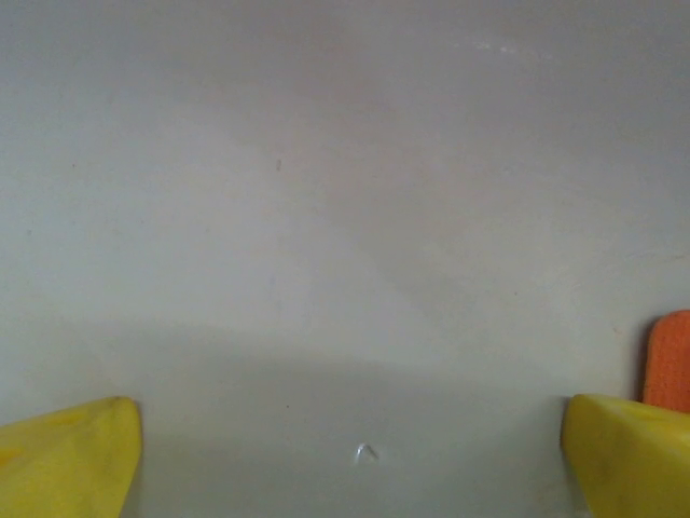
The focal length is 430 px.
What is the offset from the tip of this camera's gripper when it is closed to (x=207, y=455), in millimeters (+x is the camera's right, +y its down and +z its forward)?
(-32, 9, 1)

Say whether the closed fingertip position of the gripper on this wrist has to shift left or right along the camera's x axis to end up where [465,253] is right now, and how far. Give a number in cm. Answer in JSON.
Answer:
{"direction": "right", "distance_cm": 2.4}

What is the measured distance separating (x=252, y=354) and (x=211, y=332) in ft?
0.033

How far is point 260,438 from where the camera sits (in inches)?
3.68

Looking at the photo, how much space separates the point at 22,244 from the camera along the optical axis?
0.305 ft

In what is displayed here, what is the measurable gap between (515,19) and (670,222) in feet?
0.177

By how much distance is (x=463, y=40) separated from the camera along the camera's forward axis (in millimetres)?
89

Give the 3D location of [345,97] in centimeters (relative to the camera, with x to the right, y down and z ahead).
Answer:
(0.0, -3.4, 9.0)

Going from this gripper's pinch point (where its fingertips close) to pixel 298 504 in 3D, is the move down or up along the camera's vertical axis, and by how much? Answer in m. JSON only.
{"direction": "down", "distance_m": 0.020}

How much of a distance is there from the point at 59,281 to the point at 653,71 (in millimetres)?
136

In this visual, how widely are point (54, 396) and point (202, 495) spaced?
1.58 inches

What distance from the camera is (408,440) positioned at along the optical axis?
93mm

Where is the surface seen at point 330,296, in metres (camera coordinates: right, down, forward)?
(-0.003, 0.008, 0.092)

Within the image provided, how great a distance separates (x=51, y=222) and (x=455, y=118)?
0.298 ft

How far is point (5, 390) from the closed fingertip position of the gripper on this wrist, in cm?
7.8

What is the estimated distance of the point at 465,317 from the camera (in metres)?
0.091

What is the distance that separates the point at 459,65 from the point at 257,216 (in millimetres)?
54

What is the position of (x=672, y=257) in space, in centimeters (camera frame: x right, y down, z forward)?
(7.0, 0.0, 9.0)

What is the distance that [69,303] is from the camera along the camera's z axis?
93mm

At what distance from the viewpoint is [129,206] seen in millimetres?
92

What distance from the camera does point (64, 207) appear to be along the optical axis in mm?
92

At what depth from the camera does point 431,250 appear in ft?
0.298
